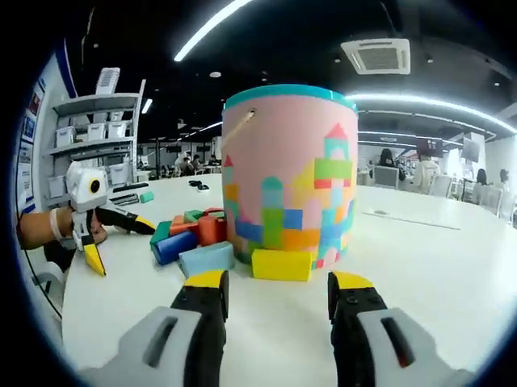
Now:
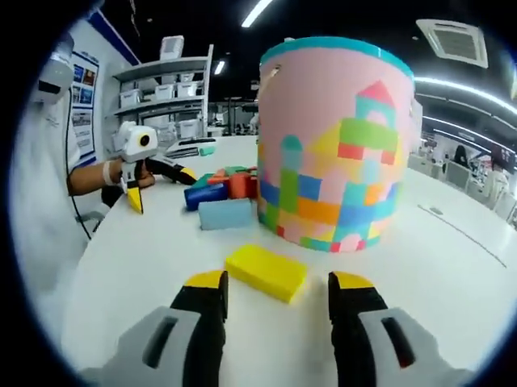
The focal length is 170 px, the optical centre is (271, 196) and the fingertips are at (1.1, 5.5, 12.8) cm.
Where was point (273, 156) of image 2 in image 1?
[251, 197]
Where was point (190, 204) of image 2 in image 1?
[164, 257]
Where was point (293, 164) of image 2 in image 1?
[275, 201]
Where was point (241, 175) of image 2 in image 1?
[209, 218]
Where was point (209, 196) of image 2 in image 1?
[181, 245]
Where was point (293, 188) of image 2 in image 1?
[277, 222]
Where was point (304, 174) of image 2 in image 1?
[287, 208]
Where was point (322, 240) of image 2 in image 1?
[308, 261]
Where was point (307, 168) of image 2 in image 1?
[289, 202]
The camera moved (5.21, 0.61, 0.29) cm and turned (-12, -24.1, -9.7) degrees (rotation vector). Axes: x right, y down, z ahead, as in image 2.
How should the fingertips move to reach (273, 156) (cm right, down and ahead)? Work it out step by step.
Match in image 1: (251, 197)
Lens distortion: small
Without the rotation = (251, 197) rotated by (12, 24.1, 9.7) degrees = (328, 163)
Disparity in x = 328 - 273 = 55 px
Pixels from centre = 328 - 271 = 57 px
Depth = (focal length * move right - pixels from centre * move ahead) / disparity = (170 * 5.21 - 57 * 0.29) / 55 = (885.7 - 16.53) / 55 = 869.17 / 55 = 15.8 cm
Right of the camera = (x - centre x) * depth / focal length = (273 - 271) * 15.8 / 170 = 0.2 cm
Down from the camera = (y - centre y) * depth / focal length = (156 - 196) * 15.8 / 170 = -3.7 cm
Offset = (right, down, depth) - fingertips = (0.2, -3.7, 15.8) - (1.1, 5.5, 12.8) = (-0.9, -9.2, 3.0) cm
Would the fingertips close on that exact spot? no
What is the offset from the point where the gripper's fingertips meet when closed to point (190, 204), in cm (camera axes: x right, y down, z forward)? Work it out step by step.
Match in image 1: (164, 257)
Lens distortion: too large to triangulate
Depth by eye ≈ 20.4 cm
Right of the camera ≈ -10.7 cm
Down from the camera ≈ 1.0 cm
Offset = (right, down, depth) - fingertips = (-10.7, 1.0, 20.4) - (1.1, 5.5, 12.8) = (-11.8, -4.5, 7.6) cm
Would the fingertips close on that exact spot? no
